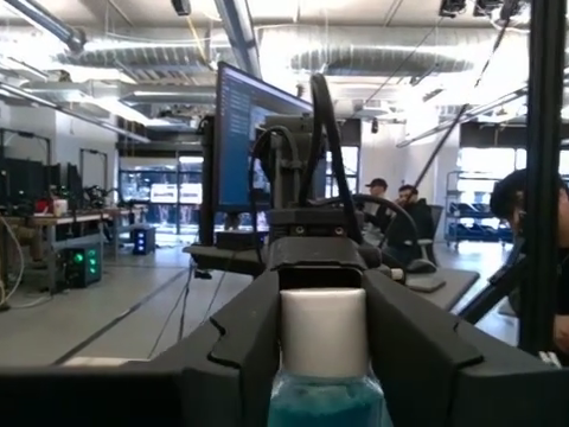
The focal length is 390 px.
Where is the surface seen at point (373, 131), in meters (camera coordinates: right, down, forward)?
(1.243, -1.142, 5.344)

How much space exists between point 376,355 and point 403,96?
5.57 meters

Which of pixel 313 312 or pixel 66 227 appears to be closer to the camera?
pixel 313 312

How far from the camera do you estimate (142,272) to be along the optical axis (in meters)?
4.94

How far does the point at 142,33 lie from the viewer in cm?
394.3

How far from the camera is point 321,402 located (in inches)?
3.46

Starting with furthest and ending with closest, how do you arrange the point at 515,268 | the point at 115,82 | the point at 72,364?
the point at 115,82 > the point at 72,364 > the point at 515,268

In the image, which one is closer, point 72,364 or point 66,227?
point 72,364

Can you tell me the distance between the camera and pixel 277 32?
3799mm

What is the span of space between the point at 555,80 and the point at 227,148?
759 millimetres

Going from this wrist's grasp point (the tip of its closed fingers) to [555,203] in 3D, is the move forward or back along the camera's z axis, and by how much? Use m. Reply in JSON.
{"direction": "forward", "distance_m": 0.407}

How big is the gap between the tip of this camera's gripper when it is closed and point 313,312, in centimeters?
1.9

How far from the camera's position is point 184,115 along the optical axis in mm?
5646

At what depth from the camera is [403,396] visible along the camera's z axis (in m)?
0.08

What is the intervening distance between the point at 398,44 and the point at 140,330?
3.50 meters

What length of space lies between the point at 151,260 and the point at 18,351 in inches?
114.87

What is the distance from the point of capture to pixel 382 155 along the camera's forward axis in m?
5.41

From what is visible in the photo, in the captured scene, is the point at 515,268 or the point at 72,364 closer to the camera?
the point at 515,268

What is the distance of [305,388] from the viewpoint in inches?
3.52

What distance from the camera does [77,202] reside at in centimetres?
473.5

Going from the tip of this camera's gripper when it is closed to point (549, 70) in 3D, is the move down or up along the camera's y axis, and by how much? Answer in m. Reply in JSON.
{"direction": "up", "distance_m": 0.214}

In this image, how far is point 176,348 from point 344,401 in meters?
0.04

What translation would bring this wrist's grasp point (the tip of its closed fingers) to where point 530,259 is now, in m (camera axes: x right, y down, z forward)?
(0.327, 0.042, 0.412)

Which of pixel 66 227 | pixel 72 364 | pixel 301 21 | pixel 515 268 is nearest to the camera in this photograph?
pixel 515 268

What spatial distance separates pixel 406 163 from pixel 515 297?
5112mm

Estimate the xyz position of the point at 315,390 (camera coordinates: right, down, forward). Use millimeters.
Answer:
(7, 41, 89)

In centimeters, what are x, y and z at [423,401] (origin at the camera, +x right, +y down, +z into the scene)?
(2.5, 3.4, 6.9)
